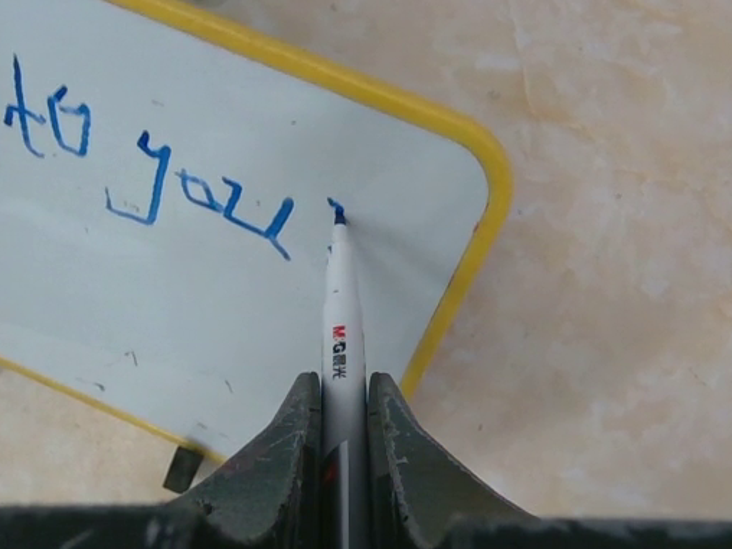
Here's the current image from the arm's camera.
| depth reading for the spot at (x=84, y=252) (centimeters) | 23.1 |
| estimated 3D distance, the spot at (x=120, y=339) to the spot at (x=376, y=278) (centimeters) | 12.8 |
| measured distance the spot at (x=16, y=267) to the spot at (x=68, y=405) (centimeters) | 10.8 |
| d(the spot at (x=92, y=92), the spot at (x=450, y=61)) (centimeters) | 21.7 |
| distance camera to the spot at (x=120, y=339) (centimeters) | 25.9 |
